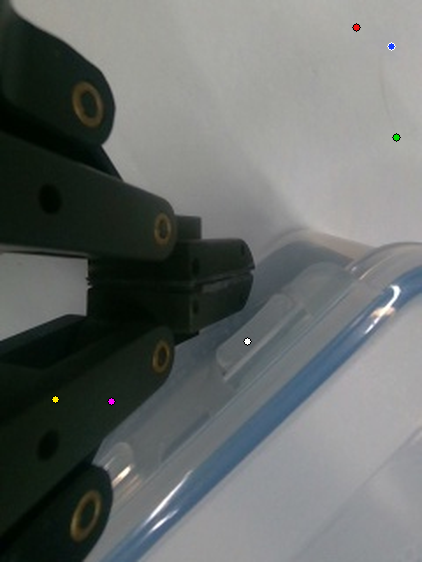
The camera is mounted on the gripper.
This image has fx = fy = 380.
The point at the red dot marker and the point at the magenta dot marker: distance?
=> approximately 5.1 in
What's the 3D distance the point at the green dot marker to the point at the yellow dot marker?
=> approximately 5.1 in
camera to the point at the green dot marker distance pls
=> approximately 5.0 in
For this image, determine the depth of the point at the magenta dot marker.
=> approximately 2.6 in
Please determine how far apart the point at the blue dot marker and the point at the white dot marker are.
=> approximately 4.2 in
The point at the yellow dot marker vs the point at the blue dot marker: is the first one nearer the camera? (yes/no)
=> yes
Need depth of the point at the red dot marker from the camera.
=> approximately 4.5 in
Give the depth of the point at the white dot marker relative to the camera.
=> approximately 3.7 in
